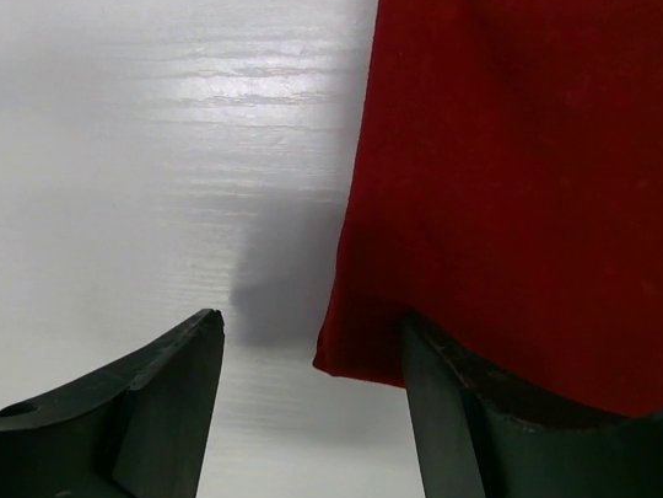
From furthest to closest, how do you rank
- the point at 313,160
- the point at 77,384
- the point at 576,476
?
1. the point at 313,160
2. the point at 77,384
3. the point at 576,476

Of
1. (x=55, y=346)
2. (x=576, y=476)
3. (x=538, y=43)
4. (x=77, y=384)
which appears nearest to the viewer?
(x=576, y=476)

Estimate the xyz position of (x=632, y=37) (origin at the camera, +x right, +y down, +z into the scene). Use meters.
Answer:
(0.075, -0.052, 0.120)

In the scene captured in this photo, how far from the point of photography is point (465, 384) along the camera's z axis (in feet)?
0.281

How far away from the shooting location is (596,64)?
0.403 feet

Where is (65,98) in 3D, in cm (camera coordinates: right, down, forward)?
(-8.0, -4.5, 14.6)

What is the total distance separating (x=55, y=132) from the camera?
0.149 metres

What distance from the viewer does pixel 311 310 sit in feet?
0.518

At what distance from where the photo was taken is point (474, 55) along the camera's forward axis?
0.415 ft

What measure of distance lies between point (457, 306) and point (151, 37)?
11.8cm

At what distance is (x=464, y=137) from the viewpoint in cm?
13.1

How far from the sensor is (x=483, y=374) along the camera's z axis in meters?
0.091

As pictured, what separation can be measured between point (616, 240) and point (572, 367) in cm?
4.0

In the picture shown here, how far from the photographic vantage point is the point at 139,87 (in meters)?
0.143

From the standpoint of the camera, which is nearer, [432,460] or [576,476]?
[576,476]

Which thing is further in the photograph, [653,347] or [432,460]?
[653,347]

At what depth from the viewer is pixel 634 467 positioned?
41 mm

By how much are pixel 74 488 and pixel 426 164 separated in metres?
0.109

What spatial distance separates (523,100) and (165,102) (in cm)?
10.1

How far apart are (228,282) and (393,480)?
9.5cm

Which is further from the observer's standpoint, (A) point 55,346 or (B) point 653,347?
(A) point 55,346

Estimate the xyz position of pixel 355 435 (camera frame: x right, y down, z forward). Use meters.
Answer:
(0.009, 0.067, 0.170)

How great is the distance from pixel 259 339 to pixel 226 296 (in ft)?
0.061
